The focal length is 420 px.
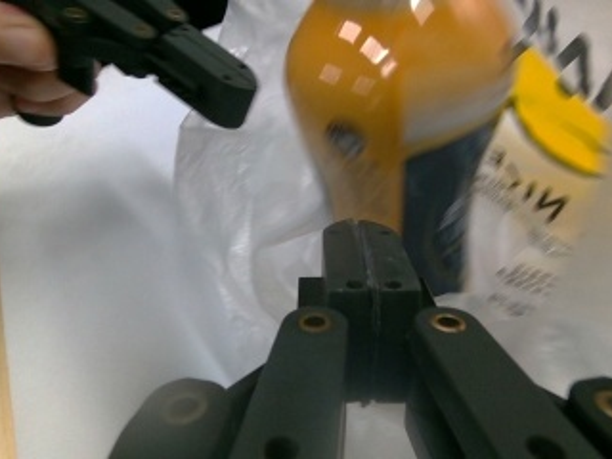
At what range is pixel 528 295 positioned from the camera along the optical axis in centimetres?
19.0

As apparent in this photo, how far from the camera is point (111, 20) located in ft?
0.52

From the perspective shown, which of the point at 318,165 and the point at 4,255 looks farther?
the point at 4,255

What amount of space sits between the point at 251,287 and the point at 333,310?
14.4 centimetres

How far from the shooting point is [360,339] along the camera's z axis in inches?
3.10

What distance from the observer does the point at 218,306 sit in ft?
0.69

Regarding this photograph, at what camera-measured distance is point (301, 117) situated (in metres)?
0.11

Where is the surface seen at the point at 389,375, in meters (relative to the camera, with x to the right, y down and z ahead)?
(0.016, 0.028, 0.078)

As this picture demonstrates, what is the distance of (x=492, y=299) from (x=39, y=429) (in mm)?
211

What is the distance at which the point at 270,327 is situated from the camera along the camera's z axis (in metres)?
0.20

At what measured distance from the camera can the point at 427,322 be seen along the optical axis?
6.9 centimetres

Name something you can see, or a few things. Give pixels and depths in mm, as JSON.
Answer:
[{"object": "bottle", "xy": [383, 106], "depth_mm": 91}]

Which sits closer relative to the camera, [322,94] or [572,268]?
[322,94]

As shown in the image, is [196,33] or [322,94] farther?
[196,33]

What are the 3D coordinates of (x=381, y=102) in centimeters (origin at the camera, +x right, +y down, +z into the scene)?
(1.7, -2.8, 9.0)

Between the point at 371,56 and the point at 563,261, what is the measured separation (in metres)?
0.16

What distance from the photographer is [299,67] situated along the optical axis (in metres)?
0.10

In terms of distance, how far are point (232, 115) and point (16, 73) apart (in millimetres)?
120
